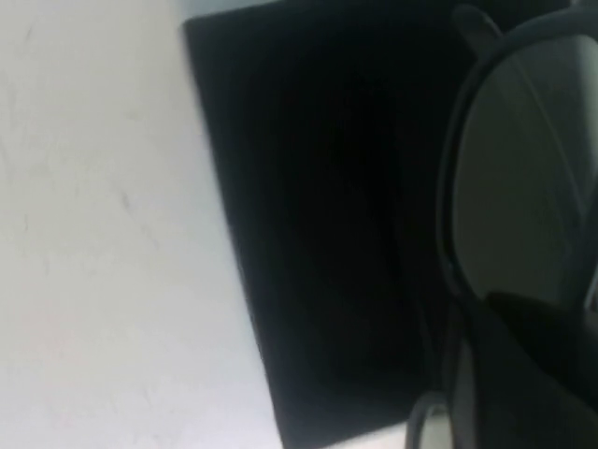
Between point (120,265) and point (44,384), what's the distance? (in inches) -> 2.4
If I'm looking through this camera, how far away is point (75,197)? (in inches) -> 9.4
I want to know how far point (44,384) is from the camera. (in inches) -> 9.6
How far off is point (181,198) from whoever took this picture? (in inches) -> 9.5
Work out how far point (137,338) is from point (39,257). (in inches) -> 2.1
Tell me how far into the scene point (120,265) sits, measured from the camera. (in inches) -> 9.5
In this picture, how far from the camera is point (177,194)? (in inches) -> 9.4
